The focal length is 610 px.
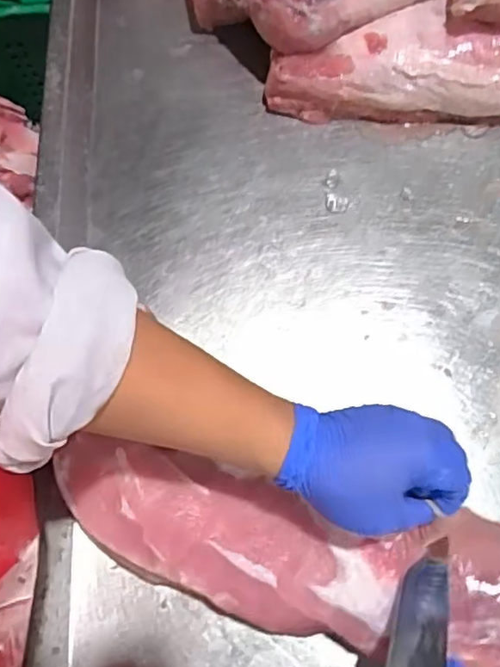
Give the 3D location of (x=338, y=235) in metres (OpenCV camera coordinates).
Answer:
(0.090, -0.100, 0.618)

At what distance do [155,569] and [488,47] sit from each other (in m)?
0.585

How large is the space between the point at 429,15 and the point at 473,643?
578 millimetres

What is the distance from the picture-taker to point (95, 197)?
637mm

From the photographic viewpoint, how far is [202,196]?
0.649m

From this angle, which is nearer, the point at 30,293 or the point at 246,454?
the point at 30,293

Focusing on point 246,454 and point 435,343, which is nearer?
point 246,454

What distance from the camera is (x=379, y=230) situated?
0.619 m

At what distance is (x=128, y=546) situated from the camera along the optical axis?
1.506 ft

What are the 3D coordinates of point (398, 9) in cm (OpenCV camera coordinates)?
(15.4, -33.7, 62.9)

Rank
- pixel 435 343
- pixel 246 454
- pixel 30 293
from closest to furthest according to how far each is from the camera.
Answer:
pixel 30 293 → pixel 246 454 → pixel 435 343

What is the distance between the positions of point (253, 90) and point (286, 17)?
0.102 meters

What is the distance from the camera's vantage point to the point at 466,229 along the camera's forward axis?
2.010 ft

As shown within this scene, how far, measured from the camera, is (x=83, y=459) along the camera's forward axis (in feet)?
1.562

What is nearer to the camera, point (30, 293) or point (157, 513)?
point (30, 293)

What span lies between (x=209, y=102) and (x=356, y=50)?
174mm

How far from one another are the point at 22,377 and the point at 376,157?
0.475 meters

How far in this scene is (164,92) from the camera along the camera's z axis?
70.2 cm

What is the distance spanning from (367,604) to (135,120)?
535 mm

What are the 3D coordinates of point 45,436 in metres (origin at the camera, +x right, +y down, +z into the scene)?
(-0.108, 0.054, 0.326)

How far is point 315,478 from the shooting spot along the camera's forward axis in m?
0.385

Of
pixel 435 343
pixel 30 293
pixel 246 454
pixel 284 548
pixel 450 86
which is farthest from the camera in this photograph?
pixel 450 86

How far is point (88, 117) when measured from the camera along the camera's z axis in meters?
0.677
